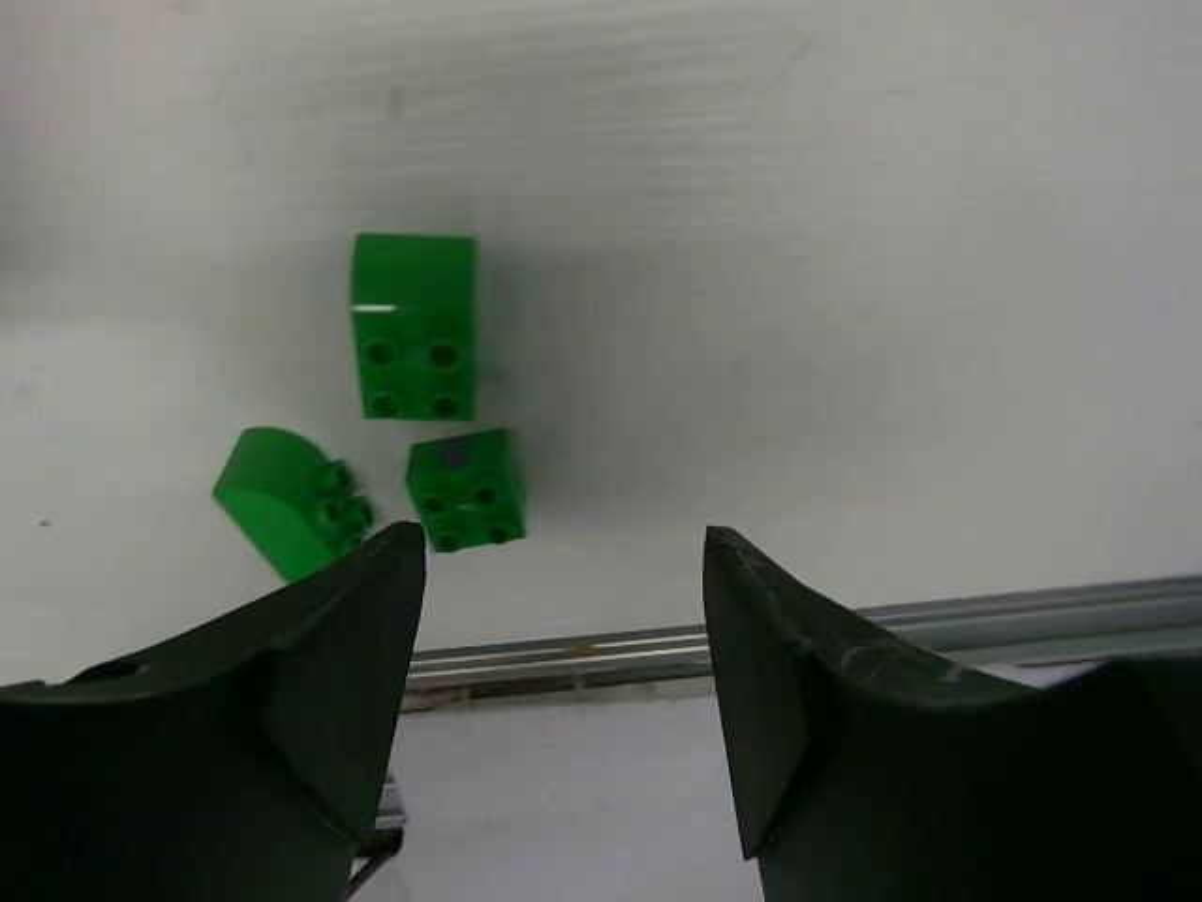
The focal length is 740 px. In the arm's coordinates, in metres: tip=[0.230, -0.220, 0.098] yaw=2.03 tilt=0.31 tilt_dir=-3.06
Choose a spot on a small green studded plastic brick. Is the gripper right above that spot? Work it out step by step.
Small green studded plastic brick: pixel (464, 480)
Spot straight below the gripper: (537, 350)
Error right in the picture: about -0.024 m
Error up in the picture: about -0.034 m
Picture right, in the arm's axes = (cos(yaw), sin(yaw)) = (cos(2.03), sin(2.03)) = (-0.443, 0.896)
Picture up, in the arm's axes = (-sin(yaw), cos(yaw)) = (-0.896, -0.443)
Move = error right * picture right + error up * picture up = -0.024 * (-0.443, 0.896) + (-0.034) * (-0.896, -0.443) = (0.041, -0.006) m
Goal = tip + move = (0.230, -0.220) + (0.041, -0.006) = (0.271, -0.226) m
Distance to move = sqrt(0.041^2 + (-0.006)^2) = 0.041 m
Lined up (within 0.02 m)? 0.041 >= 0.02, so no
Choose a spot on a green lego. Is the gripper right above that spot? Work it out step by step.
Green lego: pixel (410, 280)
Spot straight below the gripper: (537, 350)
Error right in the picture: about -0.032 m
Error up in the picture: about 0.029 m
Picture right, in the arm's axes = (cos(yaw), sin(yaw)) = (cos(2.03), sin(2.03)) = (-0.443, 0.896)
Picture up, in the arm's axes = (-sin(yaw), cos(yaw)) = (-0.896, -0.443)
Move = error right * picture right + error up * picture up = -0.032 * (-0.443, 0.896) + 0.029 * (-0.896, -0.443) = (-0.012, -0.042) m
Goal = tip + move = (0.230, -0.220) + (-0.012, -0.042) = (0.218, -0.262) m
Distance to move = sqrt((-0.012)^2 + (-0.042)^2) = 0.044 m
Lined up (within 0.02 m)? 0.044 >= 0.02, so no
